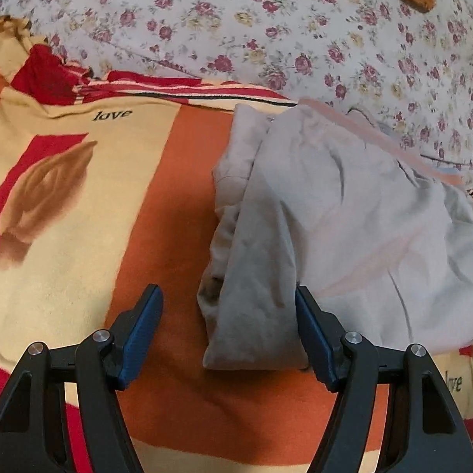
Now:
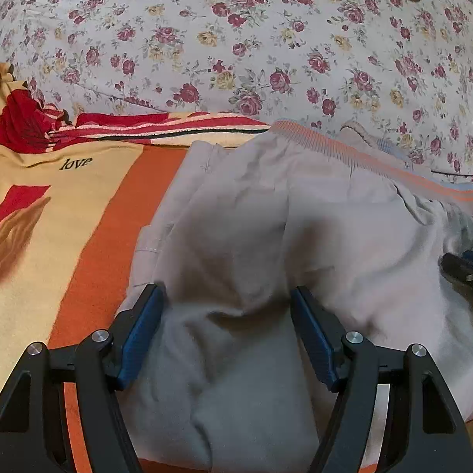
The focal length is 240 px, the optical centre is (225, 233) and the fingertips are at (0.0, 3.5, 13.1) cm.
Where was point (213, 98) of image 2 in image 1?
[245, 71]
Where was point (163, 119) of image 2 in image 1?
[197, 84]
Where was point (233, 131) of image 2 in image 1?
[261, 101]
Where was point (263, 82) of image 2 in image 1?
[289, 63]
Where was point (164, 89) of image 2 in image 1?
[200, 57]
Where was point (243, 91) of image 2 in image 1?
[272, 68]
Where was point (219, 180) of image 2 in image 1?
[277, 141]
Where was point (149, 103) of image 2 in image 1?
[183, 68]
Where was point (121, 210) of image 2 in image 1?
[173, 159]
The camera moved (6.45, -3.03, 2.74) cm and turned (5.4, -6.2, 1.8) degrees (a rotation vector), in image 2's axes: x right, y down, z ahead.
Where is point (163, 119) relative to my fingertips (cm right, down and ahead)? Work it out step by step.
In image 1: (197, 84)
Lens distortion: significant, but it mostly cancels in the depth
Corrected for the turn = (197, 84) rotated by (-5.4, 6.2, -1.8) degrees = (220, 115)
Disparity in x = 220 - 163 = 57 px
Pixels from centre = 220 - 225 = -5 px
Depth = (focal length · move right - pixels from centre · move ahead) / disparity = (240 · 6.45 - (-5) · 2.74) / 57 = (1548 - (-13.7)) / 57 = 1561.7 / 57 = 27.4 cm
Right of the camera ≈ -7.9 cm
Down from the camera ≈ -14.5 cm
From the fingertips = (right, down, depth) - fingertips = (-7.9, -14.5, 27.4) - (0.0, 3.5, 13.1) = (-7.9, -18.0, 14.3) cm
If I closed now, would that point be between the fingertips? no
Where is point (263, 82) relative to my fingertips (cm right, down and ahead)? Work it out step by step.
In image 1: (289, 63)
Lens distortion: too large to triangulate
Estimated depth ≈ 24.5 cm
Right of the camera ≈ 4.5 cm
Down from the camera ≈ -18.3 cm
From the fingertips = (right, down, depth) - fingertips = (4.5, -18.3, 24.5) - (0.0, 3.5, 13.1) = (4.5, -21.8, 11.4) cm
If I closed now, would that point be between the fingertips? no
